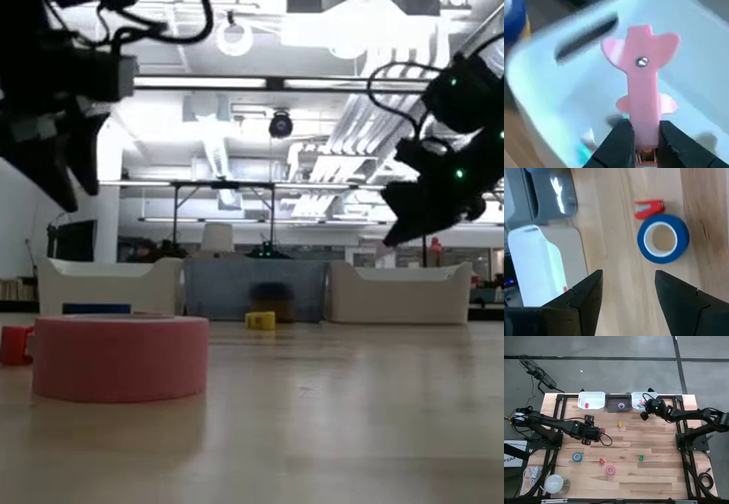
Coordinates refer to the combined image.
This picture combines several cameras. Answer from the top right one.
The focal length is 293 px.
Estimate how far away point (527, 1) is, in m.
0.294
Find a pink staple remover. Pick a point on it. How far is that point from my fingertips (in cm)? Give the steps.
Where the fingertips would meet: pixel (650, 131), depth ≈ 10.9 cm
Pink staple remover: pixel (640, 73), depth ≈ 10.9 cm
Ahead = object depth - fingertip depth = 10.9 - 10.9 = 0.0 cm
Right of the fingertips ≈ -0.4 cm
Down from the fingertips ≈ -2.2 cm
Total distance = √(ahead² + right² + down²) = √(0.0² + (-0.4)² + (-2.2)²) = 2.2 cm
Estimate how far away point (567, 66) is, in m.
0.198
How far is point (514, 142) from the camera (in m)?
0.206
